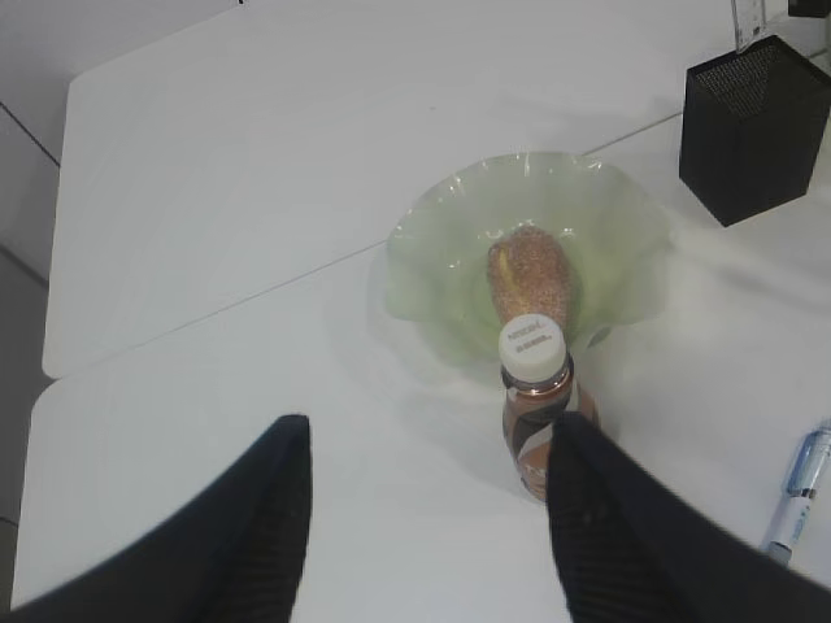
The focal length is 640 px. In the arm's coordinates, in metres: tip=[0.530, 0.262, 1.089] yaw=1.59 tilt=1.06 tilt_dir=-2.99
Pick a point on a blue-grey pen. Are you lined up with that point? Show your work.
Blue-grey pen: pixel (797, 509)
Going straight down, the gripper lands: below the picture
Error right in the picture ≈ 0.152 m
Error up in the picture ≈ 0.087 m
Picture right, in the arm's axes = (cos(yaw), sin(yaw)) = (cos(1.59), sin(1.59)) = (-0.019, 1.000)
Picture up, in the arm's axes = (-sin(yaw), cos(yaw)) = (-1.000, -0.019)
Move = error right · picture right + error up · picture up = 0.152 · (-0.019, 1.000) + 0.087 · (-1.000, -0.019) = (-0.090, 0.150) m
Target = tip + move = (0.530, 0.262) + (-0.090, 0.150) = (0.440, 0.412) m
Distance to move = √((-0.090)² + 0.150²) = 0.175 m
Lined up (within 0.02 m)? 0.175 ≥ 0.02, so no
